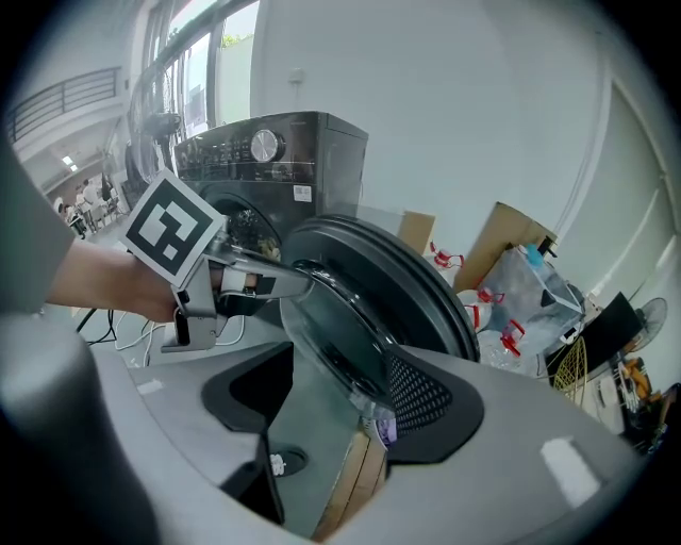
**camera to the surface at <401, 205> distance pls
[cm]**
90.4 cm

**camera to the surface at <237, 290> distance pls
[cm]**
13.7 cm

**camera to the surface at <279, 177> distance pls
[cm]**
29.2 cm

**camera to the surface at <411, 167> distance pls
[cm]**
75.7 cm

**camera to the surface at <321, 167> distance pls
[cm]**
28.6 cm

